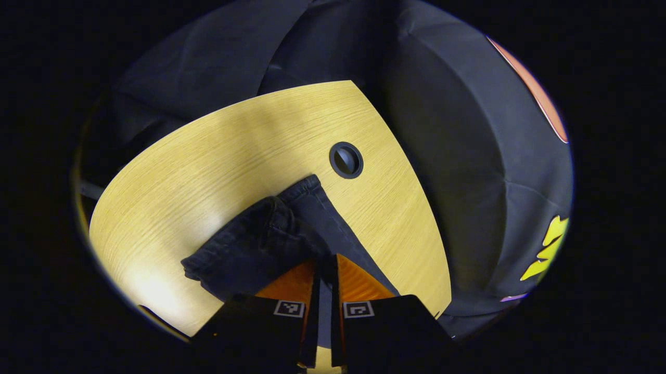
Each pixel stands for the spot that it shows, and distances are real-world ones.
Determine the distance from the spot at x=359, y=240 to the spot at x=231, y=169. Tell me briefly.
Looks like 16.5 centimetres.

Does the spot at x=446, y=223 appear closer to the camera than the spot at x=379, y=71 in this picture? Answer yes or no.
No.

Please compute the straight-line distance between the spot at x=460, y=259 and the spot at x=353, y=87. Tell me briefly.
54.7 centimetres

Could you check if the spot at x=353, y=87 is closer to the camera than 11 centimetres? Answer yes or no.
No.

Give me the range from the camera to the spot at x=460, y=259. Tell me briefly.
About 32.5 centimetres from the camera.

Tell me how far it is between the spot at x=446, y=223 and the spot at x=379, y=71. Tell me briefly.
roughly 37.6 centimetres

Work out how far the spot at x=231, y=169 is from the camera's viewpoint. Tell me briefly.
Approximately 13.3 centimetres.

Looking at this photo, what's the depth of the spot at x=432, y=110? Tell me briefly.
Its depth is about 19.5 centimetres.

